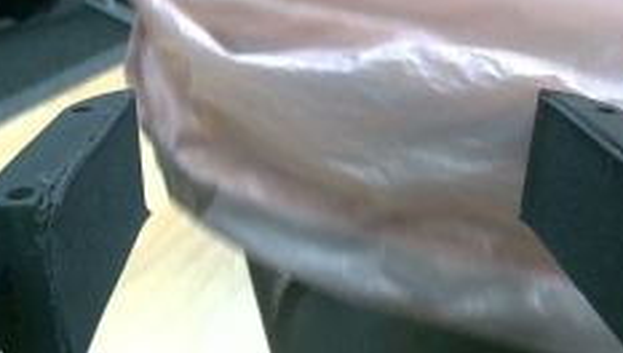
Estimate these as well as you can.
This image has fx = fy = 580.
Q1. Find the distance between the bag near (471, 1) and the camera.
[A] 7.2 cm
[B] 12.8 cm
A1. [B]

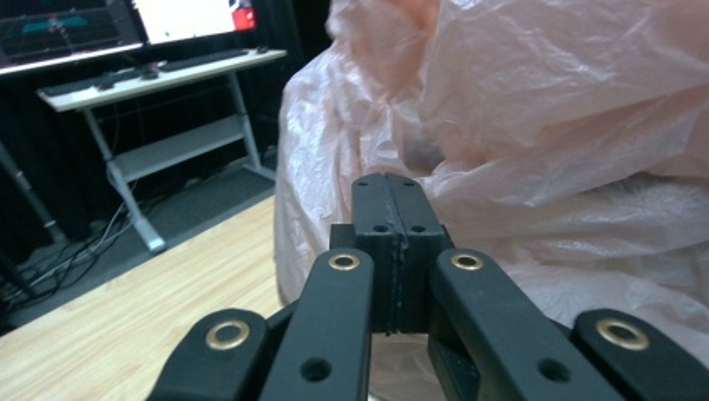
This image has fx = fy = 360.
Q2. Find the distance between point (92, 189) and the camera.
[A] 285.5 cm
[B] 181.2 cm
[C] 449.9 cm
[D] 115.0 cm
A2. [B]

